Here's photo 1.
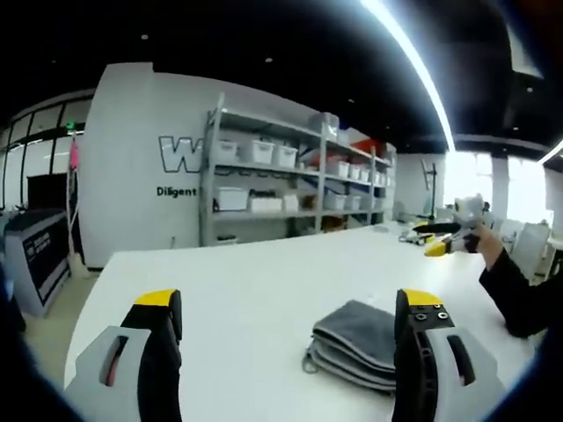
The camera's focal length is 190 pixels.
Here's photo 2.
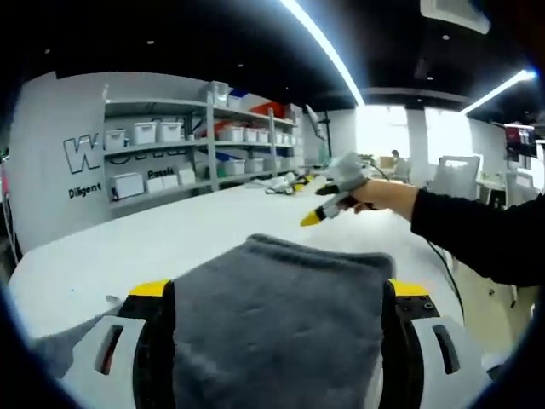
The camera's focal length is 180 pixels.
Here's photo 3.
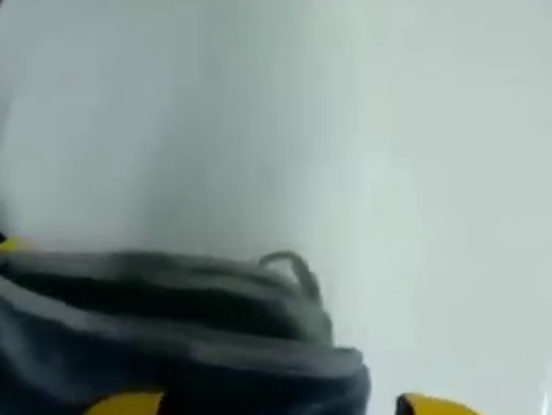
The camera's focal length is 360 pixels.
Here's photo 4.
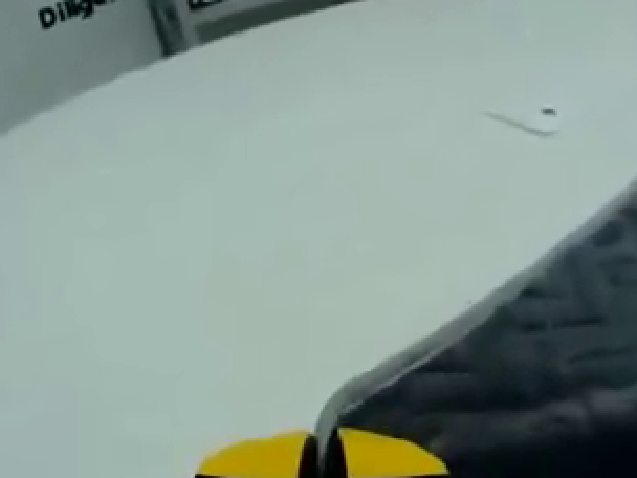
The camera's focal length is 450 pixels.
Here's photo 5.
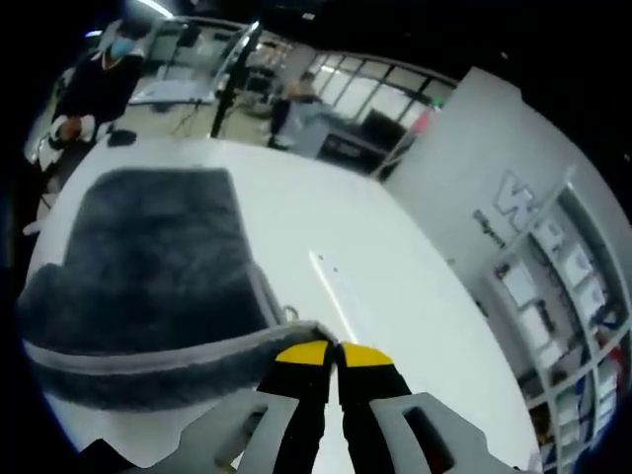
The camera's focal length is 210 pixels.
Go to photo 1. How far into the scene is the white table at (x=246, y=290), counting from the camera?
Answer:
The picture puts the white table at (x=246, y=290) at a depth of 45 cm.
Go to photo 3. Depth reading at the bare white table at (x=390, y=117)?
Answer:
Looking through the camera, the bare white table at (x=390, y=117) is about 22 cm away.
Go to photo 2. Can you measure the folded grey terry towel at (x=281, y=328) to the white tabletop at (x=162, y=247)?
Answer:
The 3D distance between the folded grey terry towel at (x=281, y=328) and the white tabletop at (x=162, y=247) comes to 38 cm.
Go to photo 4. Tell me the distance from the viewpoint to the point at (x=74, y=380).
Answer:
Seen from the camera, the point at (x=74, y=380) lies at a depth of 16 cm.
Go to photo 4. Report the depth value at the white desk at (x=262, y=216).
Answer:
From where the picture was taken, the white desk at (x=262, y=216) is about 23 cm away.
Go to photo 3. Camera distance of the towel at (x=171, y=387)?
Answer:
From the lens, the towel at (x=171, y=387) is about 10 cm away.
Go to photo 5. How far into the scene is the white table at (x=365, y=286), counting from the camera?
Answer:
Seen from the camera, the white table at (x=365, y=286) lies at a depth of 40 cm.
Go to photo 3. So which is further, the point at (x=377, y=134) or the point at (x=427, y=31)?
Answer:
Seen from the camera, of the point at (x=377, y=134) and the point at (x=427, y=31) the further one is the point at (x=427, y=31).
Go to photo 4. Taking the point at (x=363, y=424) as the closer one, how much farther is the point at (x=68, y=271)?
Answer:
The point at (x=68, y=271) is more remote from the camera than the point at (x=363, y=424) by 10 cm.
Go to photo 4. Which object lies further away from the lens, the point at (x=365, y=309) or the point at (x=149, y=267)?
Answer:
Between the point at (x=365, y=309) and the point at (x=149, y=267), the greater distance from the camera belongs to the point at (x=149, y=267).
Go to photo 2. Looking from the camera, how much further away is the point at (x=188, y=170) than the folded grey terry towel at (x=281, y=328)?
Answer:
The front-to-back separation from the folded grey terry towel at (x=281, y=328) back to the point at (x=188, y=170) is 216 cm.
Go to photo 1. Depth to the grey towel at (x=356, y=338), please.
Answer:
In camera coordinates, the grey towel at (x=356, y=338) has a depth of 21 cm.
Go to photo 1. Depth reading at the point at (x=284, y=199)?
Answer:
The camera is separated from the point at (x=284, y=199) by 261 cm.
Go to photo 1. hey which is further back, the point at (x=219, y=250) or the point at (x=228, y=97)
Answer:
Of the point at (x=219, y=250) and the point at (x=228, y=97), the one farther from the camera is the point at (x=228, y=97).
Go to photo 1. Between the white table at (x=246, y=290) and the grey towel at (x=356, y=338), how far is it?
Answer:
From the grey towel at (x=356, y=338) to the white table at (x=246, y=290) it is 32 cm.
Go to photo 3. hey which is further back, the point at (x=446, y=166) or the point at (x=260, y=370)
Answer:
Out of the point at (x=446, y=166) and the point at (x=260, y=370), the one further from the camera is the point at (x=446, y=166).
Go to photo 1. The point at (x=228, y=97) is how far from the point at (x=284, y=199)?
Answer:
The point at (x=284, y=199) and the point at (x=228, y=97) sit about 171 cm from each other.
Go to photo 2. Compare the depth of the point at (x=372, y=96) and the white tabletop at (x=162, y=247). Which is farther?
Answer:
Comparing how far the point at (x=372, y=96) and the white tabletop at (x=162, y=247) are from the camera, the farther is the point at (x=372, y=96).
